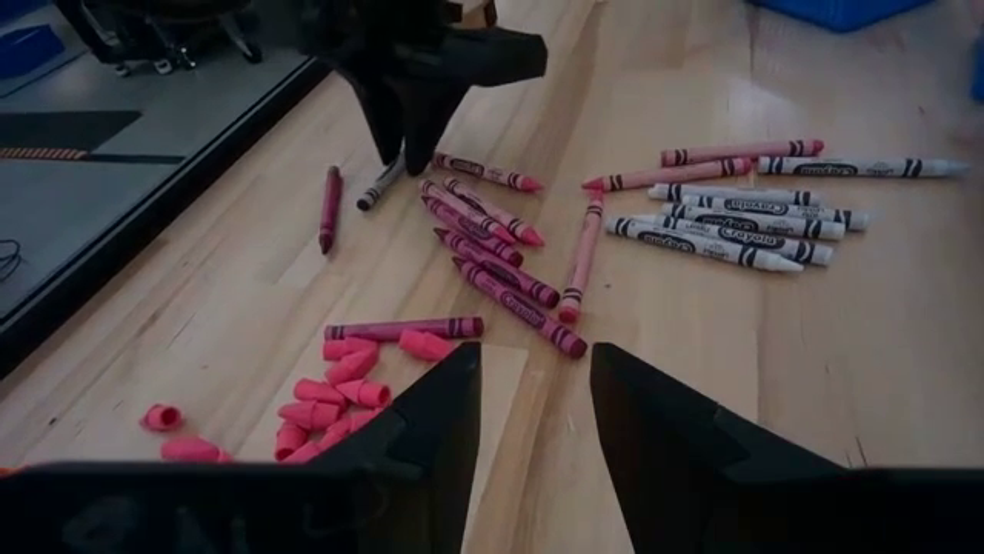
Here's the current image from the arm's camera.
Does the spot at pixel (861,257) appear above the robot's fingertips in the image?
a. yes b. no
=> a
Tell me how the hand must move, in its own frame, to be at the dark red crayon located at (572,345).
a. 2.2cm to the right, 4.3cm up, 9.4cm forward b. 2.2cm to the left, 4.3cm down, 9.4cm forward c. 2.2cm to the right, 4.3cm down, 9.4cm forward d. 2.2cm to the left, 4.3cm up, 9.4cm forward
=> c
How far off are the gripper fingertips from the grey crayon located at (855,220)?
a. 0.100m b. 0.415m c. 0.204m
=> c
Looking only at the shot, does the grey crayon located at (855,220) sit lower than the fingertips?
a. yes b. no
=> b
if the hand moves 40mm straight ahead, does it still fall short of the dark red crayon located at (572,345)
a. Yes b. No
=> a
